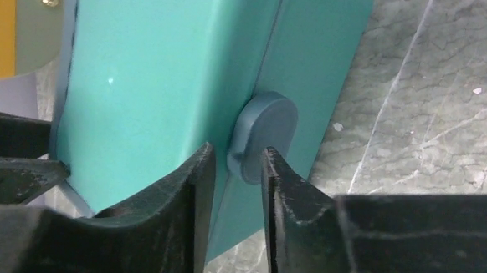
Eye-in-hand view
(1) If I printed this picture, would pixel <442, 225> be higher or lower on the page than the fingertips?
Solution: lower
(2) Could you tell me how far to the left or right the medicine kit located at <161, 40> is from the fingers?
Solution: left 3.9 cm
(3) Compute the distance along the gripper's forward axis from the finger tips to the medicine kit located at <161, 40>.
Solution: 4.3 cm
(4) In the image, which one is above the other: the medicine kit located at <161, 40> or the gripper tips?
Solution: the medicine kit located at <161, 40>
